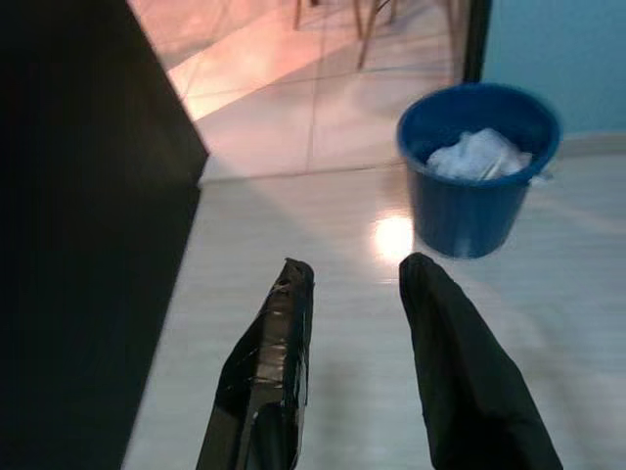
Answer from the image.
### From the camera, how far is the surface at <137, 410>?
Approx. 31.4 in.

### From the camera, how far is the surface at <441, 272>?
Approx. 3.6 in.

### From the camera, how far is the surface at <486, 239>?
Approx. 32.8 in.

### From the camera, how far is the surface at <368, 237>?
Approx. 38.0 in.

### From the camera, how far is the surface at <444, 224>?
Approx. 32.2 in.

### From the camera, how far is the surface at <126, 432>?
Approx. 30.1 in.

